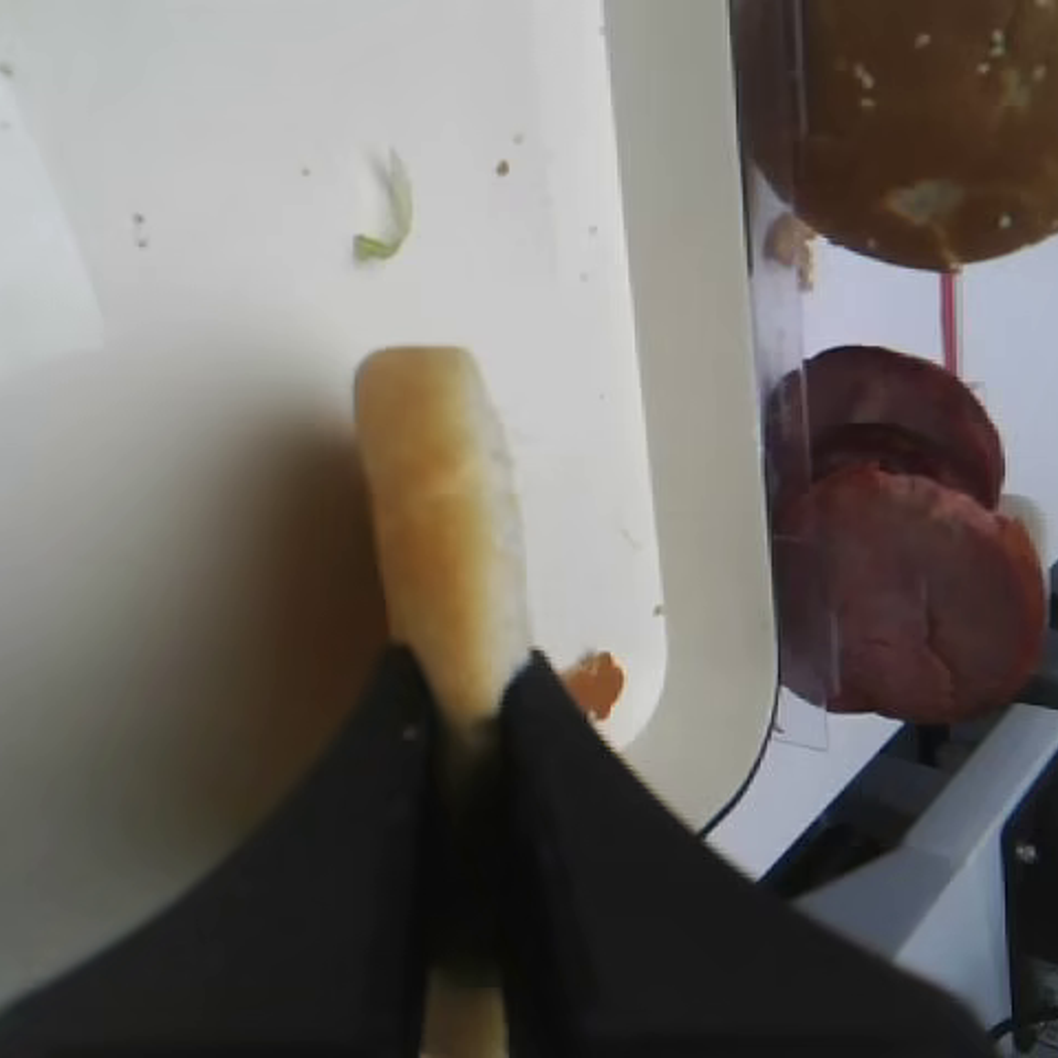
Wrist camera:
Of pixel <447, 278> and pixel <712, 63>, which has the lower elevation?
pixel <447, 278>
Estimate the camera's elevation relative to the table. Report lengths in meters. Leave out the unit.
0.140
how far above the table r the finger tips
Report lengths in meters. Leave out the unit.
0.061
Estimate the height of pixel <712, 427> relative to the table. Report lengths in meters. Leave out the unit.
0.015
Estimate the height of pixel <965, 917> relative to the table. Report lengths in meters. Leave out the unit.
0.024
